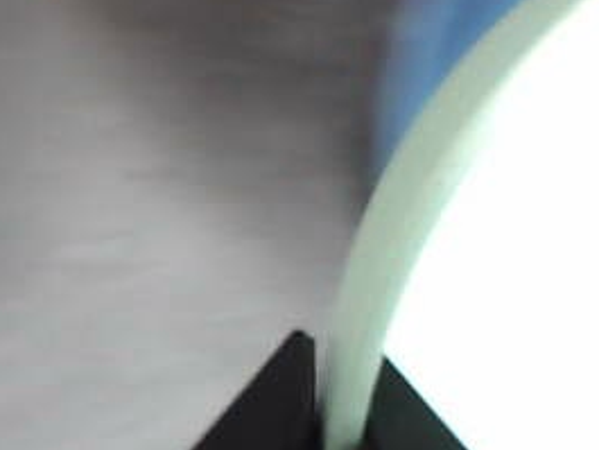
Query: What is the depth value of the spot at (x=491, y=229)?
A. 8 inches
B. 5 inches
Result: B
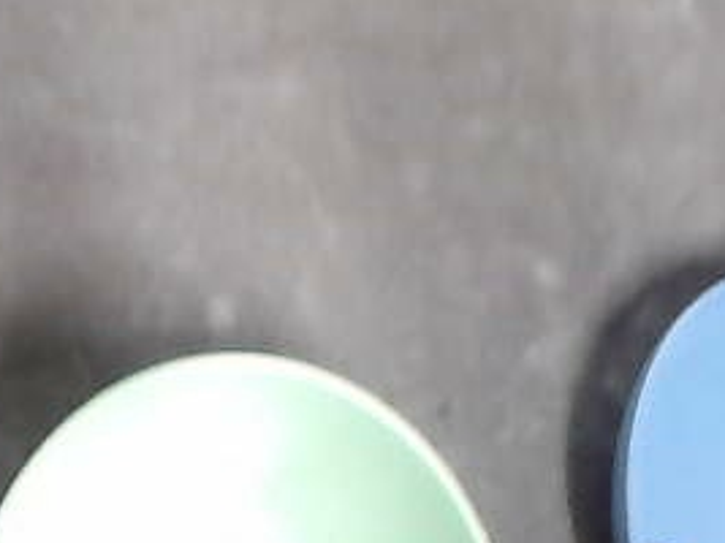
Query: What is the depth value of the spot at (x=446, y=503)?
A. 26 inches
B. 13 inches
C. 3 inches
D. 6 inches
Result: B
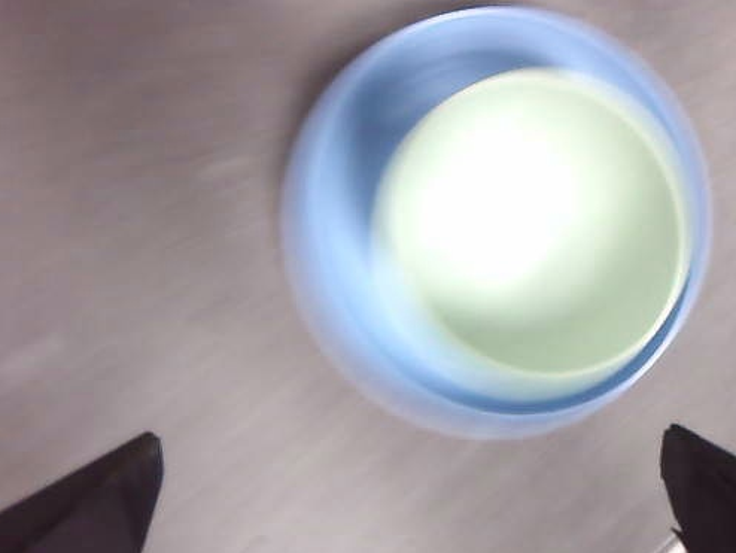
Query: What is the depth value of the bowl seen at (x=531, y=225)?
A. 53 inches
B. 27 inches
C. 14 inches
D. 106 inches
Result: C
